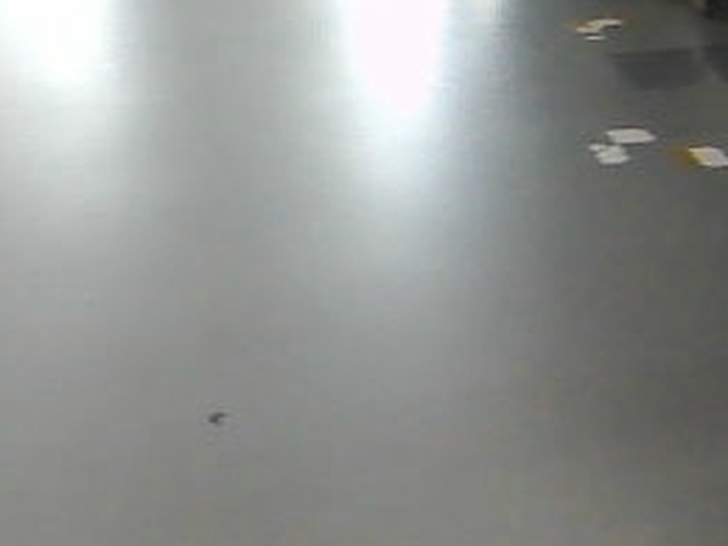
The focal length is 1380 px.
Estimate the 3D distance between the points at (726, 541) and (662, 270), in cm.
56.0
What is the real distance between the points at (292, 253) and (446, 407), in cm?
43.3
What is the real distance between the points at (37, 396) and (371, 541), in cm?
47.3
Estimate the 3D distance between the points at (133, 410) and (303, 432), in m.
0.203
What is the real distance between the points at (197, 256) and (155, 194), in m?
0.208
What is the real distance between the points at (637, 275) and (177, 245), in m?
0.650
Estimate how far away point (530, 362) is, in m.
1.694
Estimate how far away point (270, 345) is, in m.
1.747
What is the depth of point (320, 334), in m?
1.761
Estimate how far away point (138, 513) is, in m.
1.453
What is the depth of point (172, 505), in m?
1.469
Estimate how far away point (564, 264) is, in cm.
192.6
